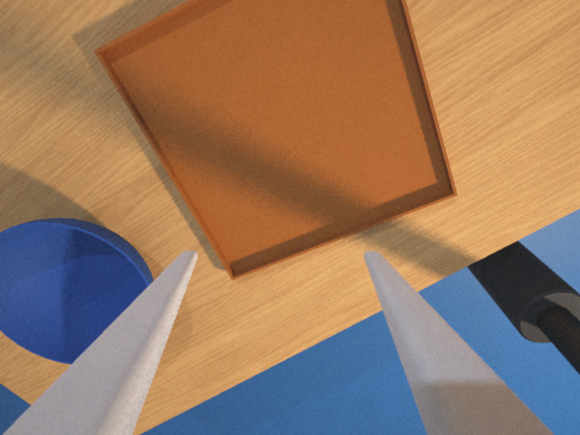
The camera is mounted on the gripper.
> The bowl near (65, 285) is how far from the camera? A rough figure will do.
about 49 cm
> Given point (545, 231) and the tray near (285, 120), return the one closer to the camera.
the tray near (285, 120)
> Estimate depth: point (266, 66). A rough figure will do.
about 38 cm
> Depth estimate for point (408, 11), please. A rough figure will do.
about 35 cm
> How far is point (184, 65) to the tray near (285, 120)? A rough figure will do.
about 11 cm
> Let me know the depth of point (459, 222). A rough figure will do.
about 46 cm
